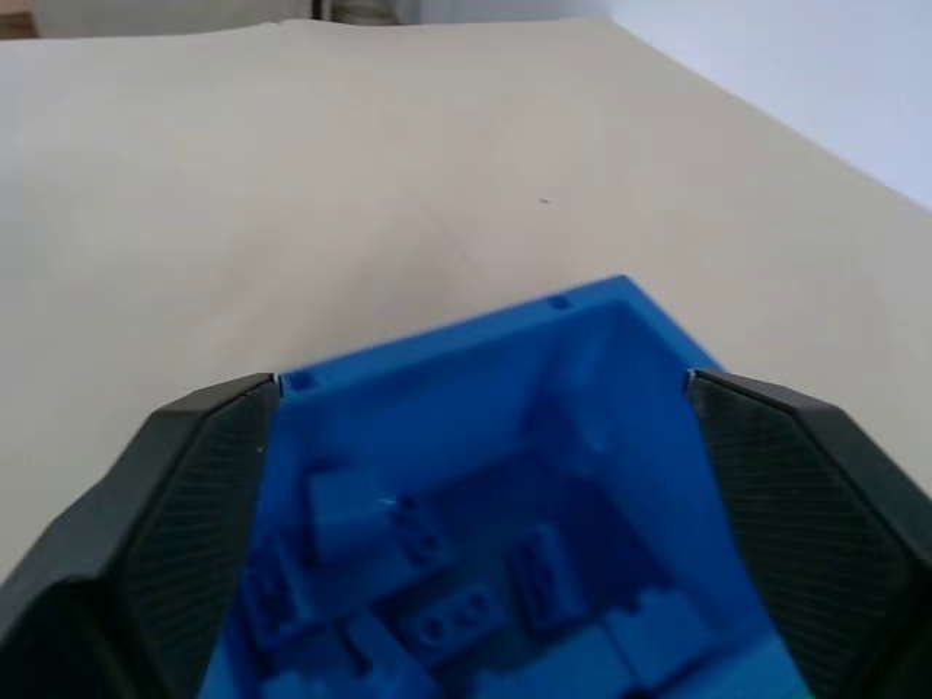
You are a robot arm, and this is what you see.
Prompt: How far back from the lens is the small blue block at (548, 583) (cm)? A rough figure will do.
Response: 18 centimeters

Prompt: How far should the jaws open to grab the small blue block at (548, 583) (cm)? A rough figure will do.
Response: 2 centimeters

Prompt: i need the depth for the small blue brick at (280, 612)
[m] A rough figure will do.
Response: 0.16 meters

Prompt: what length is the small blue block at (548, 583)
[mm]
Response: 31 millimeters

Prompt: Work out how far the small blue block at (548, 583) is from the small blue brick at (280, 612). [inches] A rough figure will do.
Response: 3 inches

